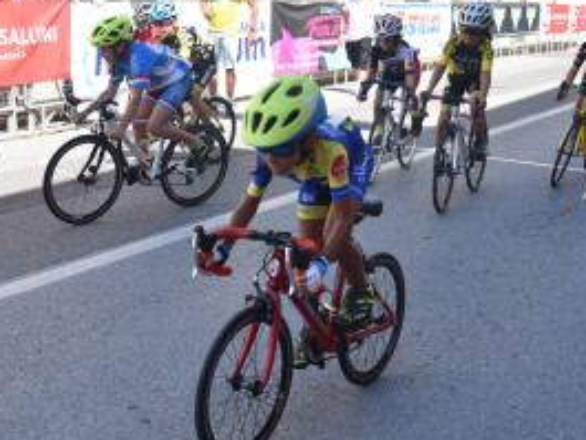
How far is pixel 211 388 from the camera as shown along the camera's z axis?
146 inches

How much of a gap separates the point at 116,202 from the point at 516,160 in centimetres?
482

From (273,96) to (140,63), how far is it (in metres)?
4.16

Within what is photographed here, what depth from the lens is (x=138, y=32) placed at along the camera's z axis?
9.20m

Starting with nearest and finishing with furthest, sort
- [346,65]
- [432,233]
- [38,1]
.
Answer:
[432,233] → [38,1] → [346,65]

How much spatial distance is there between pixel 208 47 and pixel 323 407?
7085mm

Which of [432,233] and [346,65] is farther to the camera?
[346,65]

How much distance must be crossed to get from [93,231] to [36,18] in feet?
16.3

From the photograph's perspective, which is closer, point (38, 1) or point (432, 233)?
point (432, 233)

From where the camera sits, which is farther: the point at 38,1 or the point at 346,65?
the point at 346,65

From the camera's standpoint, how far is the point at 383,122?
9.89 meters

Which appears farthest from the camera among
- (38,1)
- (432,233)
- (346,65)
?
(346,65)

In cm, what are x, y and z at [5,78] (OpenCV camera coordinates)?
(-338, -166, 1115)

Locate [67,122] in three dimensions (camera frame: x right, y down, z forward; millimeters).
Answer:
(-2907, -1253, 12288)

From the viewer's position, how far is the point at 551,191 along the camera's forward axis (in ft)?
30.8

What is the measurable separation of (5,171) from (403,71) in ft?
13.6

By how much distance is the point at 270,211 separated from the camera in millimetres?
8154

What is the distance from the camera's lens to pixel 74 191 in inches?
300

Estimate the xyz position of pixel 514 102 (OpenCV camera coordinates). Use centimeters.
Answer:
(365, -195, 1629)

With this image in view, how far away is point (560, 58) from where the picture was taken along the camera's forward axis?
27.3 m

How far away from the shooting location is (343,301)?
4.52 m

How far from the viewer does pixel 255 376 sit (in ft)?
13.1

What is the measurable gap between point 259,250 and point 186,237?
631mm
